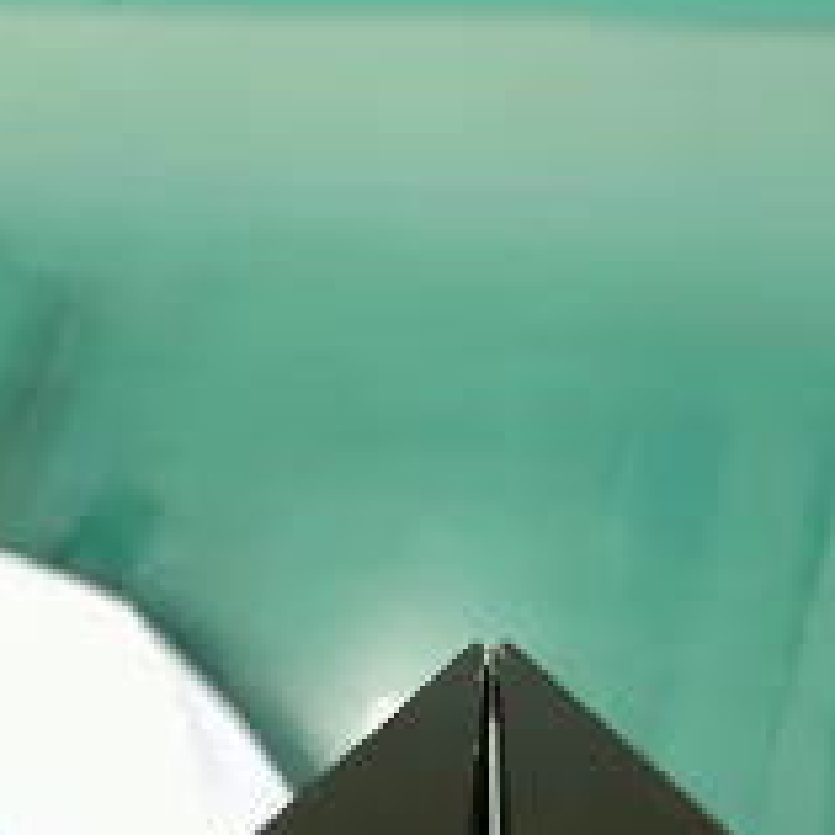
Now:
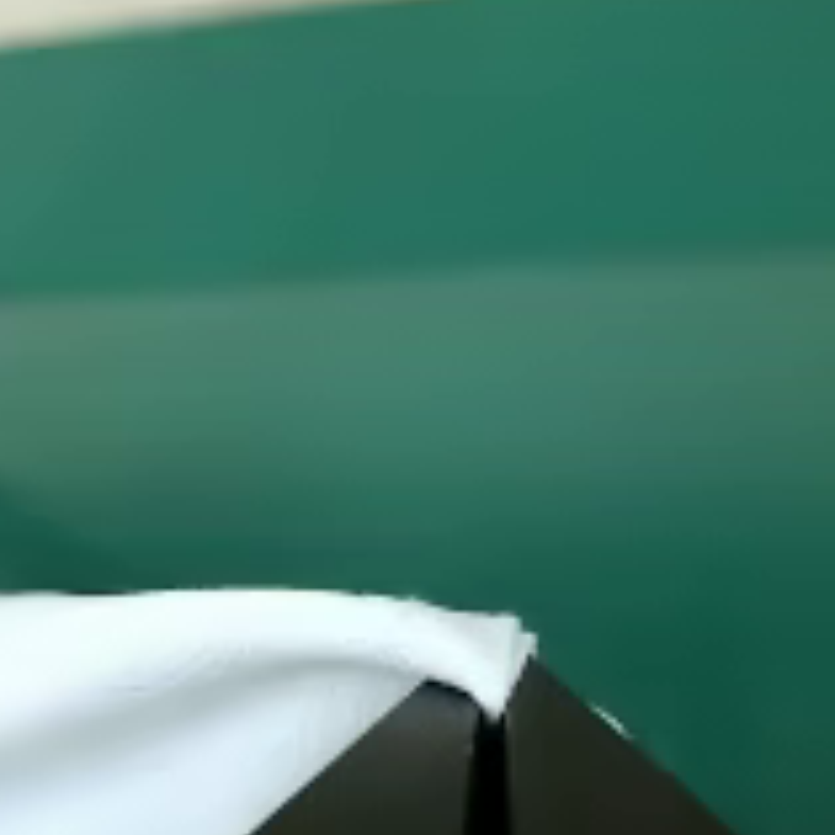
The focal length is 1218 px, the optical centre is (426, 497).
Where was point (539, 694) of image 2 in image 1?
on the gripper
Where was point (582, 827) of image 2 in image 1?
on the gripper
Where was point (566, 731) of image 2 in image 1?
on the gripper
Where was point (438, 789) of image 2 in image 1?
on the gripper
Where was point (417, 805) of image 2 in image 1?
on the gripper
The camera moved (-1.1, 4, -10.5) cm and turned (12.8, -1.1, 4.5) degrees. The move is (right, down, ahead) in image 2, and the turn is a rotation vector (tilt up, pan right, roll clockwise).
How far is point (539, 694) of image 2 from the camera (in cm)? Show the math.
Same point in image 1: it moves with the camera, so can't triangulate
Depth by eye ≈ 14.9 cm
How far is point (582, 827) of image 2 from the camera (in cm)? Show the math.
Same point in image 1: it moves with the camera, so can't triangulate
Depth by eye ≈ 11.6 cm
